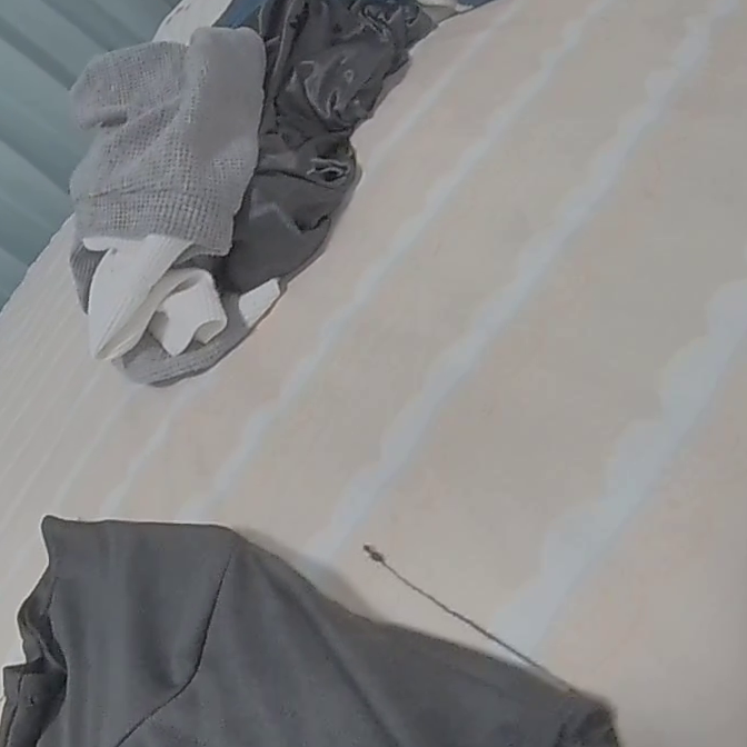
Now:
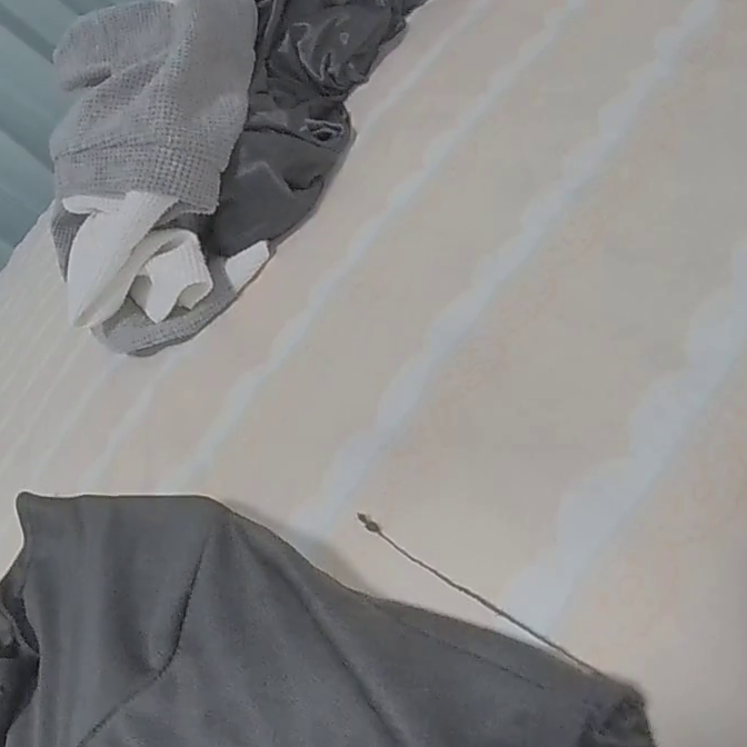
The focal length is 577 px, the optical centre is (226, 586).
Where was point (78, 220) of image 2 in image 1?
[96, 257]
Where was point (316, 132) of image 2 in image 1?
[323, 172]
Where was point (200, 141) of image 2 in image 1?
[214, 187]
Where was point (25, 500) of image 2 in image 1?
[50, 523]
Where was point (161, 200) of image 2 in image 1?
[178, 243]
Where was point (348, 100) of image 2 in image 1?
[354, 136]
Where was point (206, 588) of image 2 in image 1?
[225, 611]
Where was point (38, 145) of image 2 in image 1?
[53, 169]
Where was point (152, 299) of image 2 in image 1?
[170, 334]
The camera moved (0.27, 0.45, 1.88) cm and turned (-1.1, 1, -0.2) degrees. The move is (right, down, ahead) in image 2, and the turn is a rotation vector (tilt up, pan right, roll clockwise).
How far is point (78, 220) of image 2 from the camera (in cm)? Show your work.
Same point in image 1: (96, 257)
Lens distortion: too large to triangulate
Depth by eye ≈ 34.0 cm
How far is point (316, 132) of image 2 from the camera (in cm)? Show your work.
Same point in image 1: (323, 172)
Lens distortion: too large to triangulate
Depth by eye ≈ 25.6 cm
